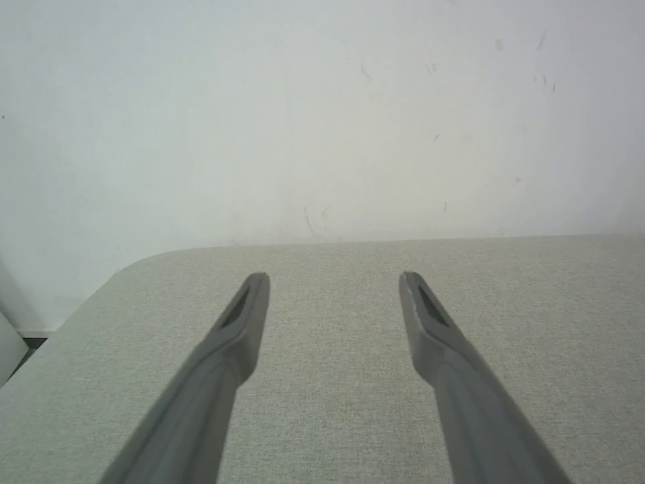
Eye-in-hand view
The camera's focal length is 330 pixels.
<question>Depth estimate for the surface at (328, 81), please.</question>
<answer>approximately 0.518 m</answer>
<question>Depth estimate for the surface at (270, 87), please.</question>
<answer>approximately 0.532 m</answer>
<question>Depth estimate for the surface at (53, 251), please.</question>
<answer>approximately 0.751 m</answer>
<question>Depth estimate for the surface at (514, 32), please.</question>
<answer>approximately 0.454 m</answer>
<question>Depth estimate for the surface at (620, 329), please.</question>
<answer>approximately 0.282 m</answer>
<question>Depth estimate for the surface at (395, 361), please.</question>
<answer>approximately 0.283 m</answer>
